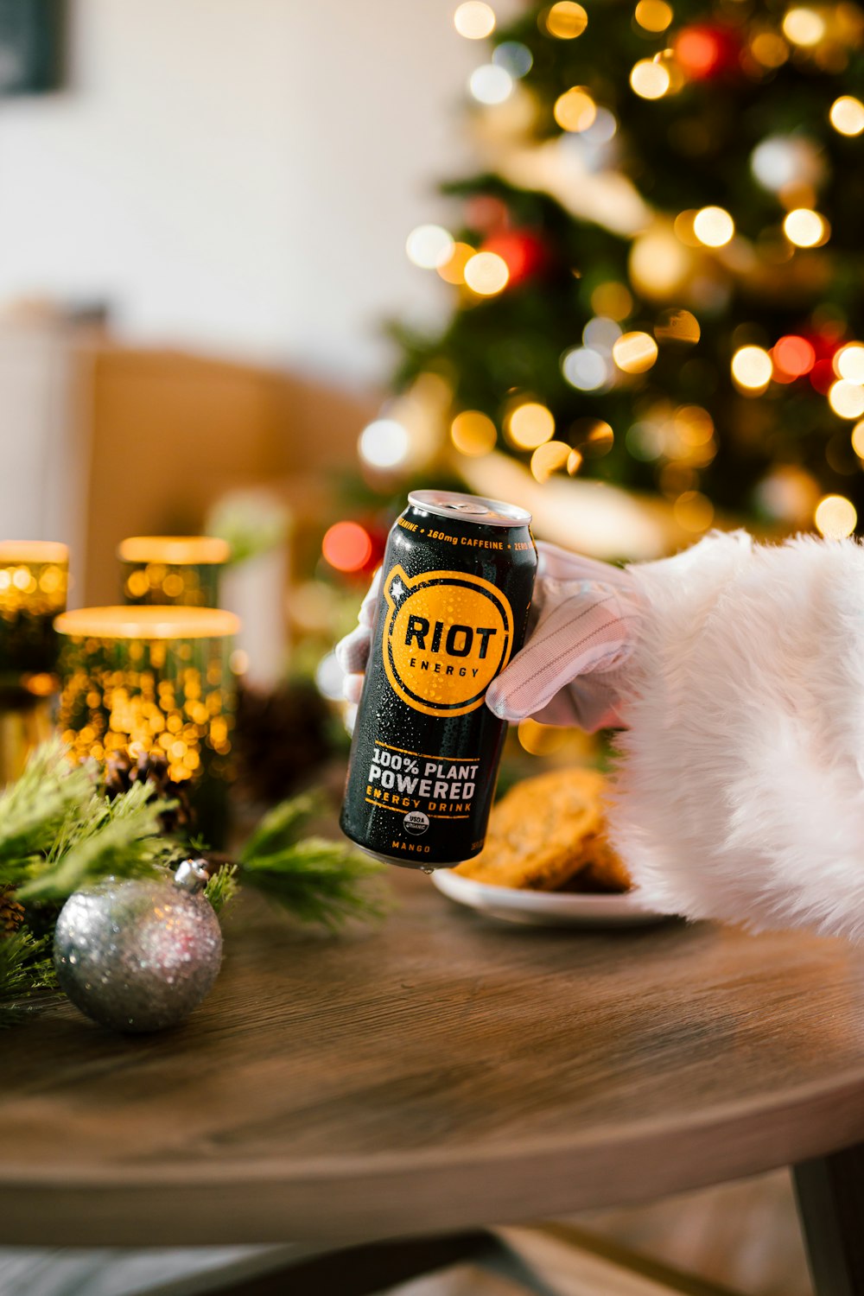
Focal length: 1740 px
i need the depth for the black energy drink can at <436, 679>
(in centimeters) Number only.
74.4

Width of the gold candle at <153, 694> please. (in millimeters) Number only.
110

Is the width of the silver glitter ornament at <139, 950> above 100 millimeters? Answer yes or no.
No

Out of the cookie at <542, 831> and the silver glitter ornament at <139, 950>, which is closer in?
silver glitter ornament

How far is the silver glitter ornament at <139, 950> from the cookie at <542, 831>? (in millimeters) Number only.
265

